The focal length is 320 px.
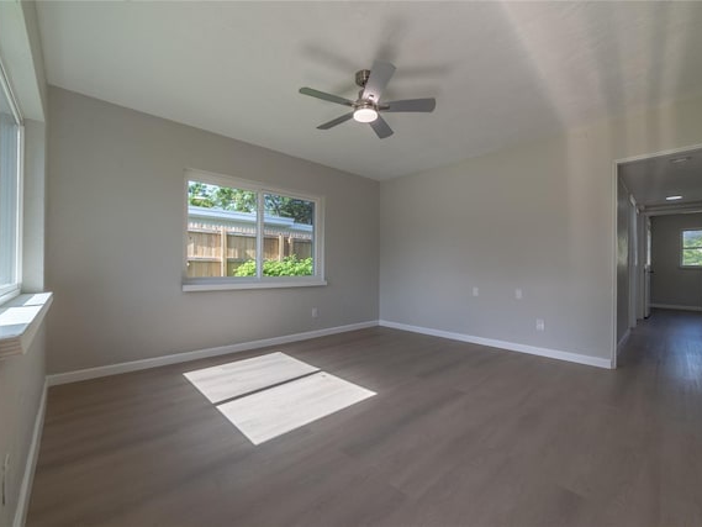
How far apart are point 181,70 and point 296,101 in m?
0.95

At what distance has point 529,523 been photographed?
4.52 ft

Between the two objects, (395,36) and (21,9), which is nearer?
(21,9)

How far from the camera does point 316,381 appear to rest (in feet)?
9.89

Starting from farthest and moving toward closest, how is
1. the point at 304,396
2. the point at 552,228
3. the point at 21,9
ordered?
the point at 552,228
the point at 304,396
the point at 21,9

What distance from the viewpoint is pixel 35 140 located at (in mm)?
2411

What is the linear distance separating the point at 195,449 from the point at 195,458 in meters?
0.09

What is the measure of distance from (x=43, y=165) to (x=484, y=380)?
4001 mm

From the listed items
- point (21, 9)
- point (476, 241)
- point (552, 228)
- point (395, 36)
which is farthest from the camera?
point (476, 241)

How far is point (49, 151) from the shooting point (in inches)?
112

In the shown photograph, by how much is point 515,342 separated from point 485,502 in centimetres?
297

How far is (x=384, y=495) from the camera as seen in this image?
1564mm

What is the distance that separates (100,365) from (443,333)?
4129 mm

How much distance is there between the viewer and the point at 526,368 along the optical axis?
3.38 m

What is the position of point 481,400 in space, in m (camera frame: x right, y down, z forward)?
(1.07, 1.12, 2.61)

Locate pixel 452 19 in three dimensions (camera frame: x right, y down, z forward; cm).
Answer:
(63, -152, 199)

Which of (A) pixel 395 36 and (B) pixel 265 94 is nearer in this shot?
(A) pixel 395 36

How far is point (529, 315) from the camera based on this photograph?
3.97 metres

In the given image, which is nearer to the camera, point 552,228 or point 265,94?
point 265,94

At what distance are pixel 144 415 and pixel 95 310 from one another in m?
1.31

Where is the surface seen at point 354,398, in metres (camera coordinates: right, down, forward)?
(0.04, 1.11, 2.68)

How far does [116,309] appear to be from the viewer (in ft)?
10.5

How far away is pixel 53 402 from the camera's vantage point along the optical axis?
2.56 m
